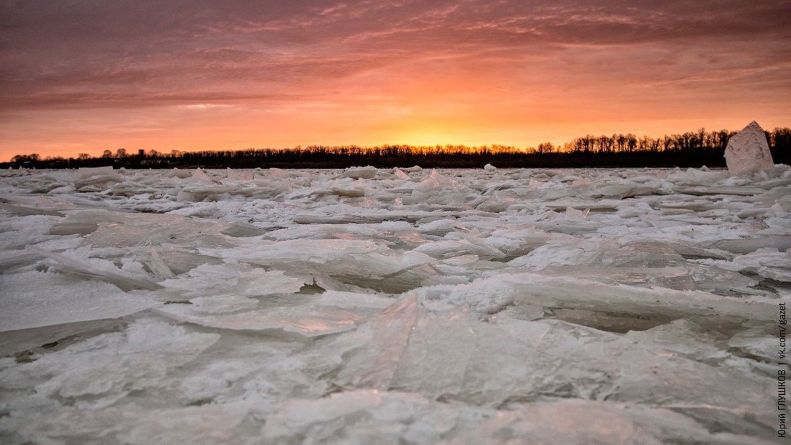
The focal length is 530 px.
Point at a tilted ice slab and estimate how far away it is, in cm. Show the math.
Pixel: (535, 364)
Edge pixels: (333, 342), (770, 393)
Span in the image = sqrt((770 - 333)**2 + (393 - 342)**2) = 440 px
Actual span ~ 127.6 cm
Distance = focal length * actual span / span in the image = 530 * 127.6 / 440 = 153.7 cm
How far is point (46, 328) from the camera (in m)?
1.714
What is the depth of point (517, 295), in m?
1.935
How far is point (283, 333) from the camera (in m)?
1.717
